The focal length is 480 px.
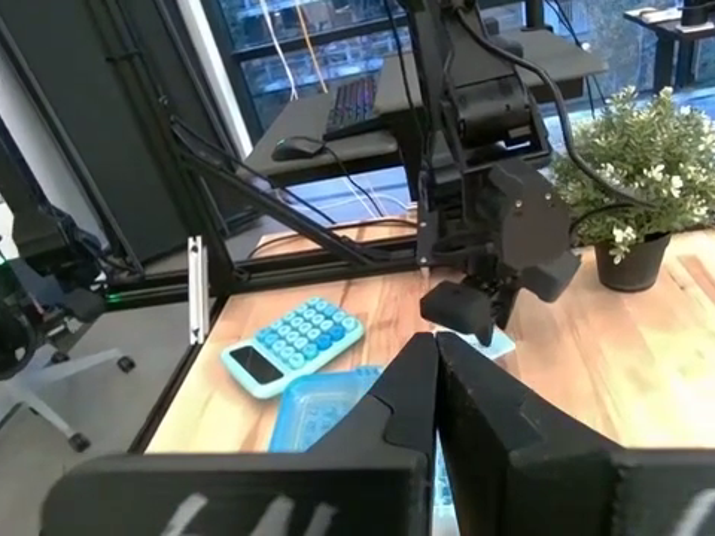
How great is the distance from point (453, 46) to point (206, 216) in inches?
16.49

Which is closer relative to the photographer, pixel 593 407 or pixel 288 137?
pixel 593 407

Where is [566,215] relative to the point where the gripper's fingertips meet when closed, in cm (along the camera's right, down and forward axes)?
(14.6, -6.0, 26.0)

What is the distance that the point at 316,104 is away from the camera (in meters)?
1.352

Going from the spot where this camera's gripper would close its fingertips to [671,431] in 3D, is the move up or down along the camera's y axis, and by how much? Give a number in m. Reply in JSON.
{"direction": "down", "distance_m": 0.121}

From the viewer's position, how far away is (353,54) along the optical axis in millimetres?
3402

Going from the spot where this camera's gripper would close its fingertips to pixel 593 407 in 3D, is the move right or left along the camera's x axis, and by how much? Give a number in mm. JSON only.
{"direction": "right", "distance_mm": 199}

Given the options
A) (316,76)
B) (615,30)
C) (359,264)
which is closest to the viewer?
(359,264)

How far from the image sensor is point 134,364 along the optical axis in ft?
6.747

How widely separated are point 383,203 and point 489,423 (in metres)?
0.856

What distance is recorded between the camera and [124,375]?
2.007 metres

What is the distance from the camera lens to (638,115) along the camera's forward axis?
0.444 metres

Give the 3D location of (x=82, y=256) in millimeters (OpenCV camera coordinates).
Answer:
(-410, -17, 751)

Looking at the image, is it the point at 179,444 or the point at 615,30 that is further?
the point at 615,30

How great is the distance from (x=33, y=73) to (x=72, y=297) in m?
2.342

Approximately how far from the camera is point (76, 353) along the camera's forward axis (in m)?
2.219

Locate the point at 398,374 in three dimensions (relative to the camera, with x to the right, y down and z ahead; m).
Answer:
(0.007, 0.018, 0.081)

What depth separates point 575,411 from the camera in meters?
0.429

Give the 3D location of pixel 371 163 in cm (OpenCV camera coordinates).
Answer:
(3.1, -21.9, 100.5)

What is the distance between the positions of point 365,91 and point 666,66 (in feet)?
6.198

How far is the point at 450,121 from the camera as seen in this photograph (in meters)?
0.407

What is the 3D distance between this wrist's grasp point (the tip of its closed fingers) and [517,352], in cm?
43.4

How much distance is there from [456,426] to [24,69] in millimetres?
3092

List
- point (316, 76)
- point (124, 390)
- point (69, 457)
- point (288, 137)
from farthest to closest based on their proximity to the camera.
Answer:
point (316, 76) > point (124, 390) > point (69, 457) > point (288, 137)

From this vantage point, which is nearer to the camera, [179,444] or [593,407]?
[593,407]

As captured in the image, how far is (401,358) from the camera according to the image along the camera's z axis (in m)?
0.088

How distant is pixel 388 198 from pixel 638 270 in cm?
50.2
